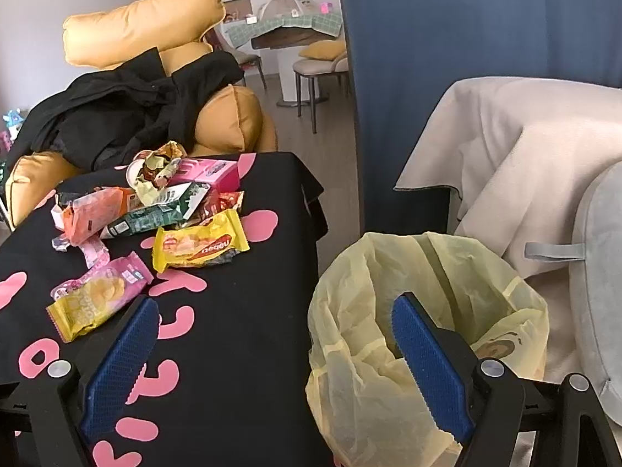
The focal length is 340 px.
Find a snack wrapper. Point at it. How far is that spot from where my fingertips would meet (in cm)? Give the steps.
Where the fingertips would meet: pixel (278, 303), depth ≈ 12.9 cm
Snack wrapper: pixel (190, 247), depth ≈ 41.7 cm
Ahead = object depth − fingertip depth = 41.7 − 12.9 = 28.8 cm
Right of the fingertips ≈ -10.7 cm
Down from the fingertips ≈ 1.1 cm
Total distance = √(ahead² + right² + down²) = √(28.8² + (-10.7)² + 1.1²) = 30.7 cm
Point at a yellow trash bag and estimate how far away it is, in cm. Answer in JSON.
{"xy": [374, 418], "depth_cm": 19.4}
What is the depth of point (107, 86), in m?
0.79
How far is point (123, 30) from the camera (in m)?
1.03
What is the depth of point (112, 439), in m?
0.21
